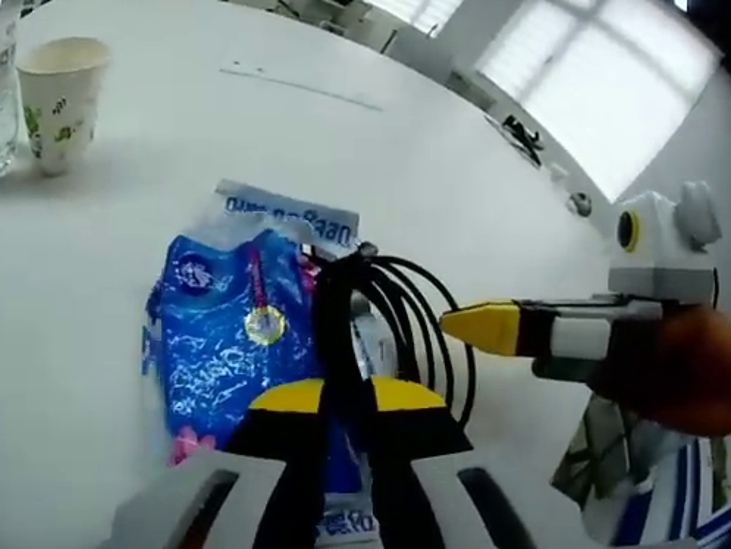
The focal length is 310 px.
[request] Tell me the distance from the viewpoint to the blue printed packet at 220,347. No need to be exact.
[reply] ~12cm.
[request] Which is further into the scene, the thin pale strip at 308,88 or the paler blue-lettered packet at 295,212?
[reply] The thin pale strip.
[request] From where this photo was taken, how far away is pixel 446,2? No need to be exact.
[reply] ~236cm.
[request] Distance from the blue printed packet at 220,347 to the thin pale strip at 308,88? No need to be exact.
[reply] ~41cm.
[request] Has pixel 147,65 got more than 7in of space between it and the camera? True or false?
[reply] True.
